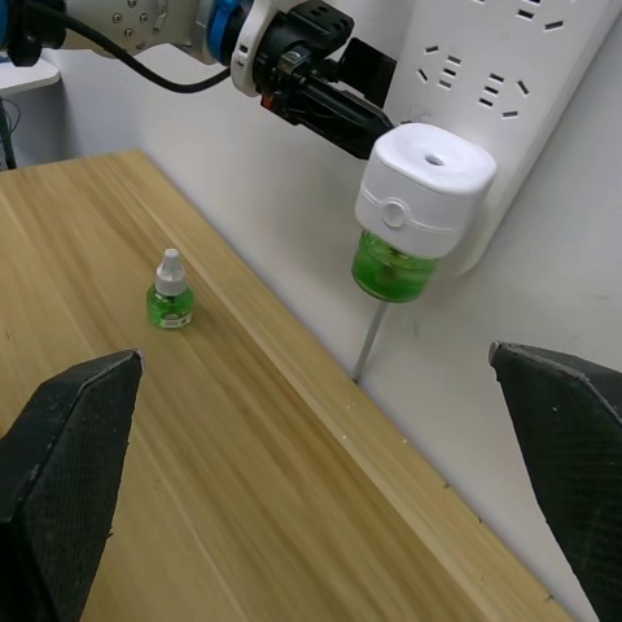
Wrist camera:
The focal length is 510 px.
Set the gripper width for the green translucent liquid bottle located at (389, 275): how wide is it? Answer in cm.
4.2
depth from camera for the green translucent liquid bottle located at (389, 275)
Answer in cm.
28.0
